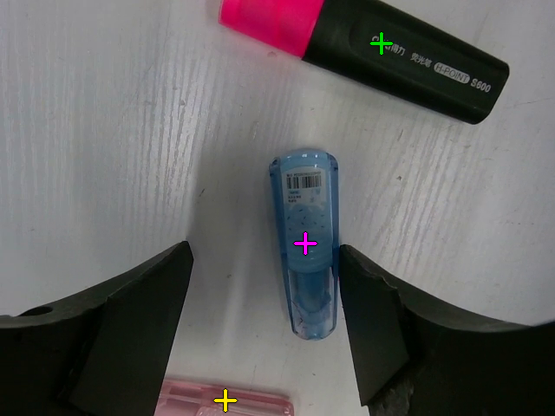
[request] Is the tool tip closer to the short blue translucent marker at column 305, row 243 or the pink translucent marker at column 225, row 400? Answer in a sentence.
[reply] Among the short blue translucent marker at column 305, row 243 and the pink translucent marker at column 225, row 400, the end effector's fingertips are closer to the short blue translucent marker.
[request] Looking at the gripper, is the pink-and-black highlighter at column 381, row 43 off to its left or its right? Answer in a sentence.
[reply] Relative to the gripper, the pink-and-black highlighter at column 381, row 43 is on the right.
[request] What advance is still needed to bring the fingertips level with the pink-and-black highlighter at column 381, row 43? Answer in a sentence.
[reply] The approach depth from the fingertips to the pink-and-black highlighter at column 381, row 43 is about 0.036 metres.
